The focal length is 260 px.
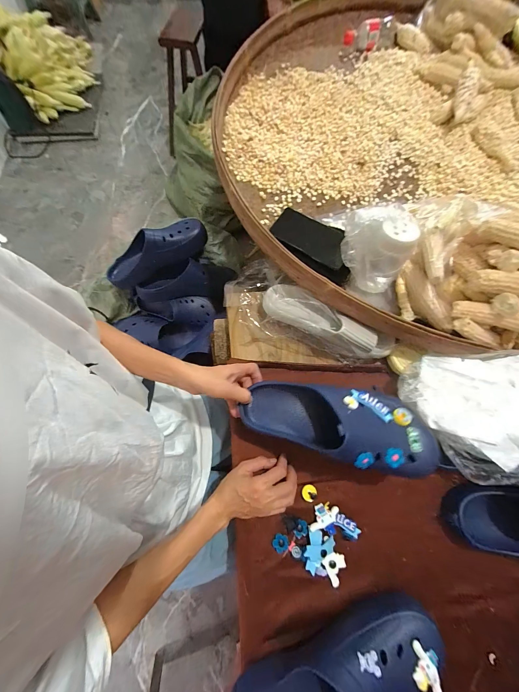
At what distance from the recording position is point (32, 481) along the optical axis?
0.182 metres

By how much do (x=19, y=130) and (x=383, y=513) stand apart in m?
2.899

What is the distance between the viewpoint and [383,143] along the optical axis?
2.254 feet

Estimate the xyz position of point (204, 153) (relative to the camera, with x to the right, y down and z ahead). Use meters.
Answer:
(-0.255, -0.897, 1.206)

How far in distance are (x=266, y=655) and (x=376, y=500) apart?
27.2cm

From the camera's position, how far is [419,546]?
43.1 cm

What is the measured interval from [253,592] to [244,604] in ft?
0.069

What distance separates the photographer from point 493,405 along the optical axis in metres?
0.424

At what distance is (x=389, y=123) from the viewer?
0.712 m

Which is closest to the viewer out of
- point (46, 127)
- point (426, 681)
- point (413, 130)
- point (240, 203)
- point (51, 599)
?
point (51, 599)

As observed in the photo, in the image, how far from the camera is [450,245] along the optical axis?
0.430 meters

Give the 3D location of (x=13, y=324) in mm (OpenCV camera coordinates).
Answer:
(-200, -18, 211)

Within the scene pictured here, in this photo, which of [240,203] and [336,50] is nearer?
[240,203]

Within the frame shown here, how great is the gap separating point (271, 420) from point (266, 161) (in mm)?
619

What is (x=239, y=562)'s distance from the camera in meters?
0.425

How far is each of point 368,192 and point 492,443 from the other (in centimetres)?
58.2

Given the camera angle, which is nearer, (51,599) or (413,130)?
(51,599)

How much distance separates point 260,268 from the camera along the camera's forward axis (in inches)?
23.51

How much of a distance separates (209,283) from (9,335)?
0.650 metres

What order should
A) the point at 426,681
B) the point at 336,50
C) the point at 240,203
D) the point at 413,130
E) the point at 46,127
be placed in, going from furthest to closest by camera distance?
the point at 46,127
the point at 336,50
the point at 413,130
the point at 240,203
the point at 426,681

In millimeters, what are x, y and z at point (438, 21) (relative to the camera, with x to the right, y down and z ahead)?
(520, -943, 753)

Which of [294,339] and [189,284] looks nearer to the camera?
[294,339]

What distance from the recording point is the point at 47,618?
0.205 m
